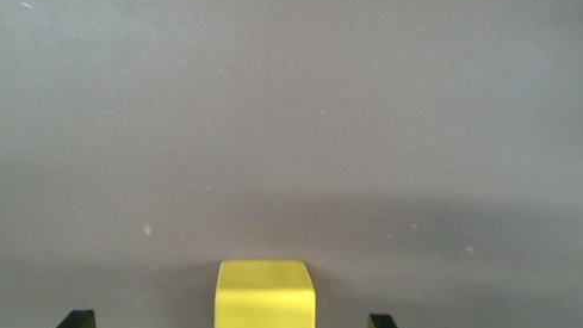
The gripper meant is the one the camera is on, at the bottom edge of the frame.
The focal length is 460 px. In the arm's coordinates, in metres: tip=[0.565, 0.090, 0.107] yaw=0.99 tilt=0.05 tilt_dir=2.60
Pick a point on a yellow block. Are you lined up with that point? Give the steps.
Yellow block: at (265, 297)
Where the gripper would land: (246, 245)
Offset right in the picture ≈ 0.011 m
Offset up in the picture ≈ -0.013 m
Picture right, in the arm's axes = (cos(yaw), sin(yaw)) = (cos(0.99), sin(0.99)) = (0.549, 0.836)
Picture up, in the arm's axes = (-sin(yaw), cos(yaw)) = (-0.836, 0.549)
Move = offset right × picture right + offset up × picture up = 0.011 × (0.549, 0.836) + (-0.013) × (-0.836, 0.549) = (0.017, 0.002) m
New position = tip + move = (0.565, 0.090) + (0.017, 0.002) = (0.582, 0.092) m
Length of the move = √(0.017² + 0.002²) = 0.017 m
Lined up (within 0.02 m)? 0.017 < 0.02, so yes
